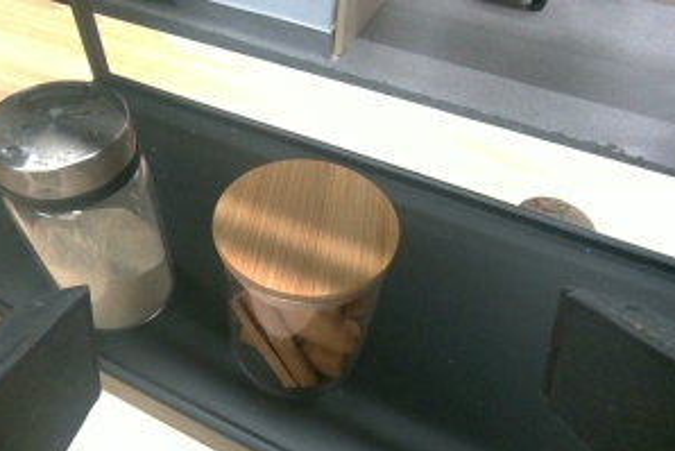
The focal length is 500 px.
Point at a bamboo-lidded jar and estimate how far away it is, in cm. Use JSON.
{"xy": [304, 216], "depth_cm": 17.2}
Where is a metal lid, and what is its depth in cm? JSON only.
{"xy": [55, 137], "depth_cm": 16.7}
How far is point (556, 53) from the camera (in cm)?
157.7
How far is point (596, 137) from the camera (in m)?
1.337
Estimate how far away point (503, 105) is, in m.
1.418
